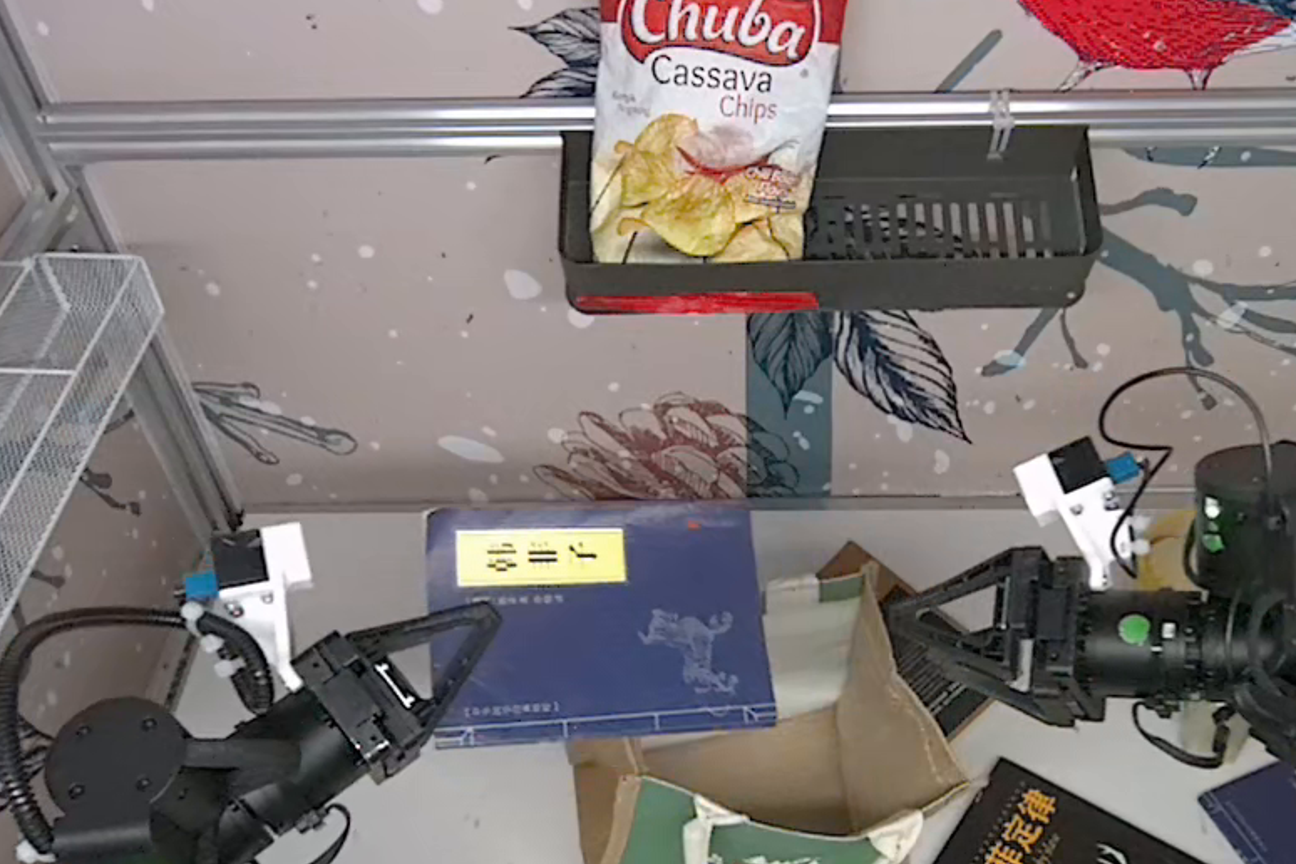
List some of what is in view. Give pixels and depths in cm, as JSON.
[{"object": "black wire basket shelf", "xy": [903, 216], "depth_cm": 108.7}, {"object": "red Chuba cassava chips bag", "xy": [710, 114], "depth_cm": 86.3}]
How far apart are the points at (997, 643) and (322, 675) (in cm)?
33.0
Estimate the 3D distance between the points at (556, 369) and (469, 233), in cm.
16.1
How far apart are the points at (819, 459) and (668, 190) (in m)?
0.412
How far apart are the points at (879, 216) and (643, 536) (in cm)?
53.8
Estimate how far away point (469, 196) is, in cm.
102.4
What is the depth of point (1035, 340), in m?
1.150
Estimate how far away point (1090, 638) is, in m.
0.621
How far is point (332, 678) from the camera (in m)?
0.588
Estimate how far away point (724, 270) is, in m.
0.894
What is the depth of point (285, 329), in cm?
112.2
